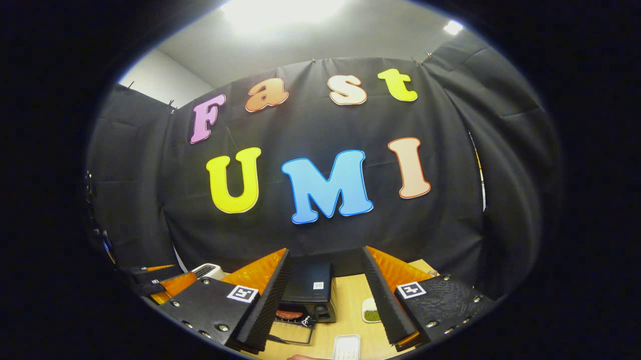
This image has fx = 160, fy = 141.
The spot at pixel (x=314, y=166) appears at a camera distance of 0.657 m.
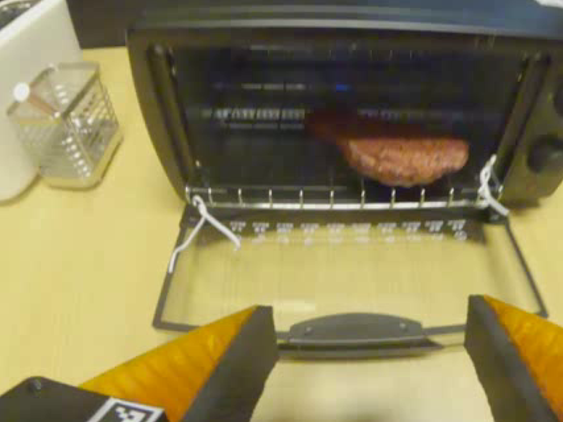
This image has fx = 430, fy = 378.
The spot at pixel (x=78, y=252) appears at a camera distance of 0.378 m.
